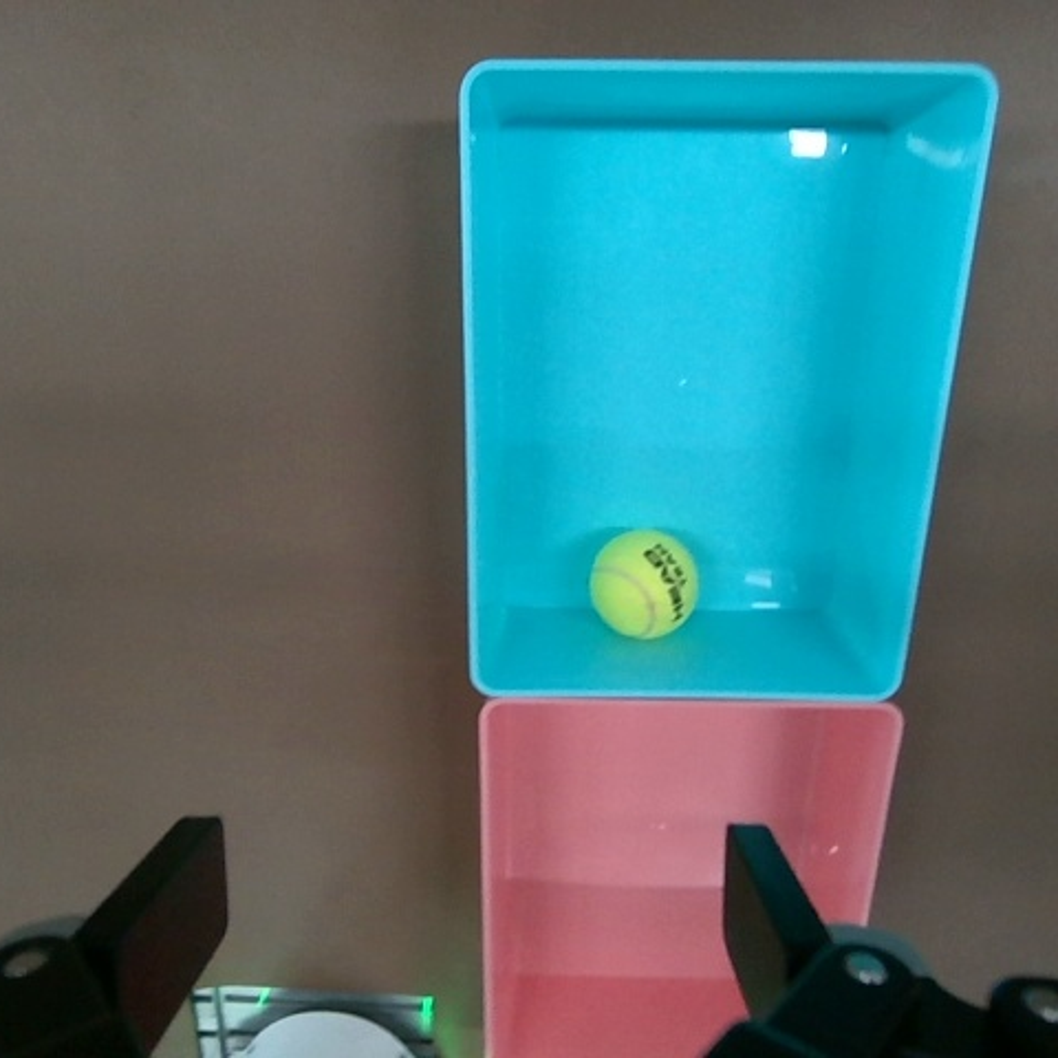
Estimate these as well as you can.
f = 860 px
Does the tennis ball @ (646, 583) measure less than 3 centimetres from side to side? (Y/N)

N

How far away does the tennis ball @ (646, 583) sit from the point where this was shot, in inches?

19.9 inches

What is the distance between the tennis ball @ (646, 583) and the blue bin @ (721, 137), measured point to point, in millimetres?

256 millimetres

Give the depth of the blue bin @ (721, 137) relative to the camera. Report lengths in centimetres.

47.7 centimetres

